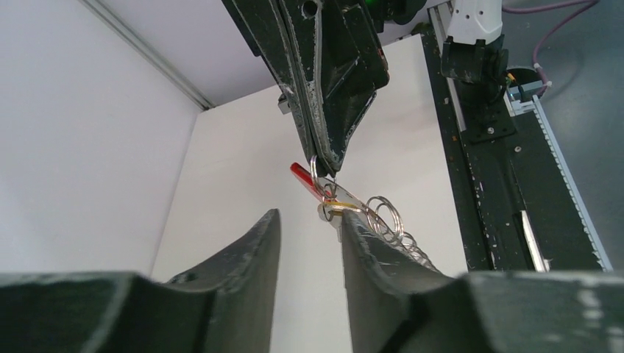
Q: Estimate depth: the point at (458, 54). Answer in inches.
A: Approximately 19.0 inches.
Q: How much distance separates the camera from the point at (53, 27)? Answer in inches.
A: Its depth is about 26.9 inches.
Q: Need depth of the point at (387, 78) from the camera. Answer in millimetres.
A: 198 millimetres from the camera.
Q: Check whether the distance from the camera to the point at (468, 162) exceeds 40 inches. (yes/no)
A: no
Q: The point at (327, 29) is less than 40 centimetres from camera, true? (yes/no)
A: yes
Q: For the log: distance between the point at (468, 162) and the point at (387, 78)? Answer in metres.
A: The distance is about 0.412 metres.
